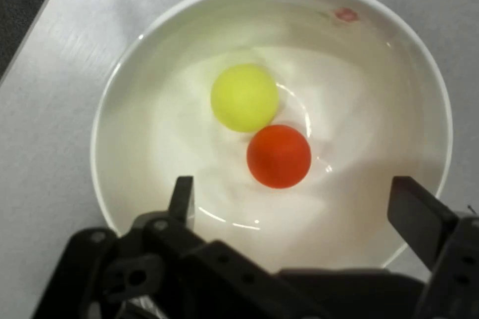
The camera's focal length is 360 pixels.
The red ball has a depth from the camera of 0.214 metres.
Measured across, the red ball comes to 0.038 metres.
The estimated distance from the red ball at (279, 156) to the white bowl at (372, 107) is 0.060 metres.
